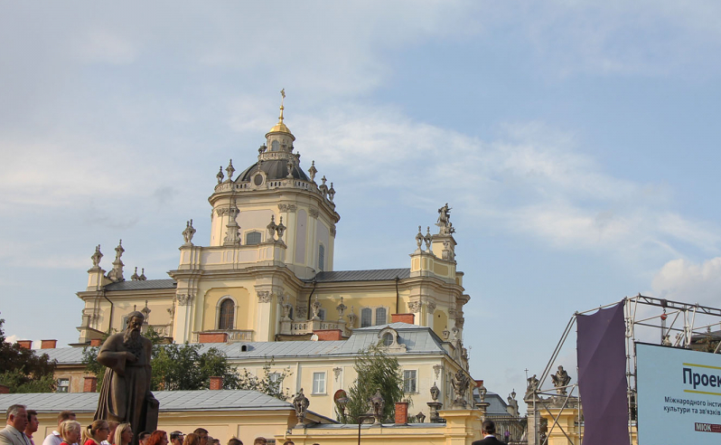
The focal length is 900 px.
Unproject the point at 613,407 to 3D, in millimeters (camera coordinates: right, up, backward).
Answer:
(5254, -3852, -18399)

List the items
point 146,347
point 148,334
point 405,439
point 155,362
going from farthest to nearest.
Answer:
point 148,334 > point 155,362 > point 405,439 > point 146,347

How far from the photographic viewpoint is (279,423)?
107ft

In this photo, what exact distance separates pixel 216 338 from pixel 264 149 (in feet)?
74.9

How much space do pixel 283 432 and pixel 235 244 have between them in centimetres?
3861

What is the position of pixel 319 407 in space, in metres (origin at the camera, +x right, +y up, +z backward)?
(-2.26, -10.24, -50.00)

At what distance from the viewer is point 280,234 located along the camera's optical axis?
229 feet

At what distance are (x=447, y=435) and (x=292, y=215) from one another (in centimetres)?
4366

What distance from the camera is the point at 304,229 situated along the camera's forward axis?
7460 cm

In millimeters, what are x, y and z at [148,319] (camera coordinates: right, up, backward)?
(-17325, -7992, -75103)

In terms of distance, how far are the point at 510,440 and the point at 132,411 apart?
29.3 meters

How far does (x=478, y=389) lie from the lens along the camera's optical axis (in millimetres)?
65642

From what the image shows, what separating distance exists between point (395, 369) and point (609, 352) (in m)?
29.7

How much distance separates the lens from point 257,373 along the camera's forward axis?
173ft

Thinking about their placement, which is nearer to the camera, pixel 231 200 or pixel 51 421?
pixel 51 421

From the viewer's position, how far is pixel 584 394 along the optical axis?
63.8 ft

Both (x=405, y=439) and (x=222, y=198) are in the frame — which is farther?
(x=222, y=198)

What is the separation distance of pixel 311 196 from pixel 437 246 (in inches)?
443

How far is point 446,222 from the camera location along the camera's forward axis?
75.3 meters

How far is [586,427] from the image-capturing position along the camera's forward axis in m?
18.8

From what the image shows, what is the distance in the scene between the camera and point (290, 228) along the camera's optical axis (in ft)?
241

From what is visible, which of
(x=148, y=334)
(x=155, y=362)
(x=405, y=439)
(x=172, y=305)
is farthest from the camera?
(x=172, y=305)
